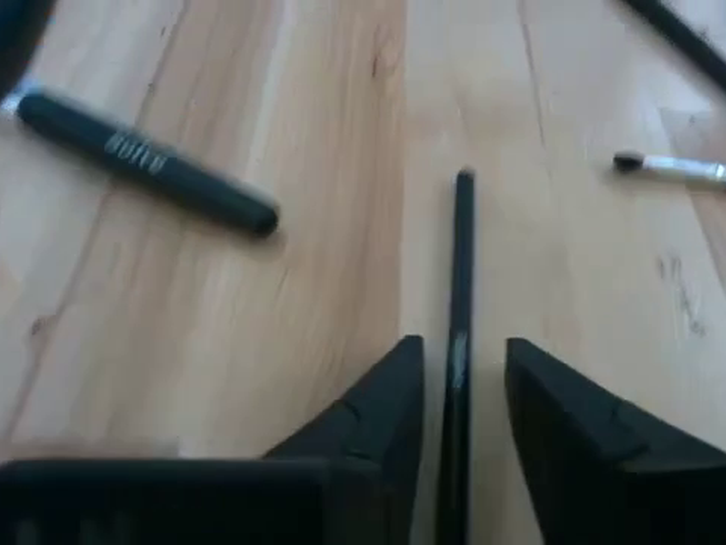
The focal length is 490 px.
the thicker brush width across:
1.1 cm
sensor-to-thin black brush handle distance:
11.3 cm
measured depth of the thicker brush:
11.3 cm
